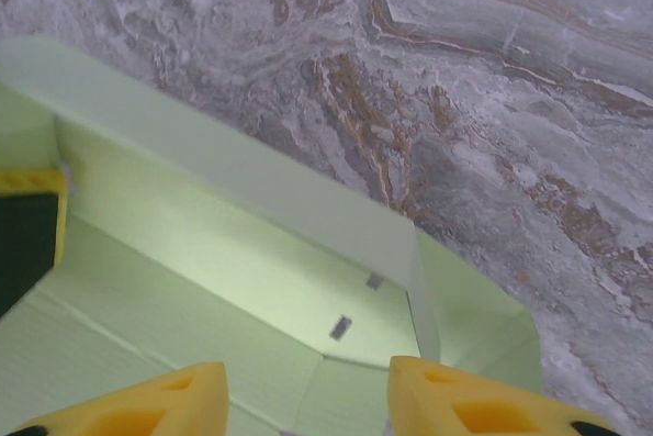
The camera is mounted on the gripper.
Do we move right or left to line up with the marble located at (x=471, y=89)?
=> Right
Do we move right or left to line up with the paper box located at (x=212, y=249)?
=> Left
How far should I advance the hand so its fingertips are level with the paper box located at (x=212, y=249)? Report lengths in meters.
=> 0.096 meters
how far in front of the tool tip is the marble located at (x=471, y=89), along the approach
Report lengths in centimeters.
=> 22.3 centimeters
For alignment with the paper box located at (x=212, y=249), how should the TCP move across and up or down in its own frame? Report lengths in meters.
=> 0.041 meters to the left and 0.022 meters down
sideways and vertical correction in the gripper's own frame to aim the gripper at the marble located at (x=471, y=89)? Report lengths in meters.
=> 0.112 meters to the right and 0.028 meters up
